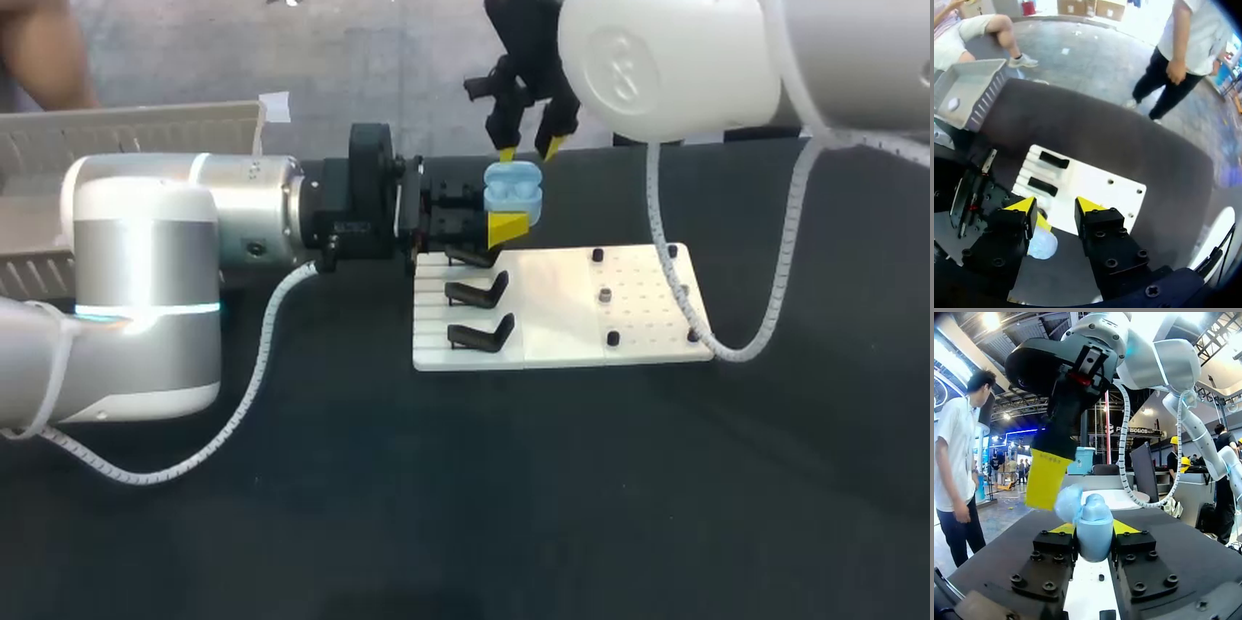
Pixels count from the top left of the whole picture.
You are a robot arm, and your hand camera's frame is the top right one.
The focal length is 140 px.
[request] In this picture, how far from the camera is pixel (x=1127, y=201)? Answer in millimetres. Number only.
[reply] 292
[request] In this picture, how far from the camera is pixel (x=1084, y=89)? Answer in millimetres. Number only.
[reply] 1207
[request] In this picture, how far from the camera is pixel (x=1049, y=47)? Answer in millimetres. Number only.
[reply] 1327
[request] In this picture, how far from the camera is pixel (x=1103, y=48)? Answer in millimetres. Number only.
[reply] 1427
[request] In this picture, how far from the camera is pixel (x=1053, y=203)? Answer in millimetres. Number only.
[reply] 273
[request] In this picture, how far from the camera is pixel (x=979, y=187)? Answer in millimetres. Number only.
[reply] 102
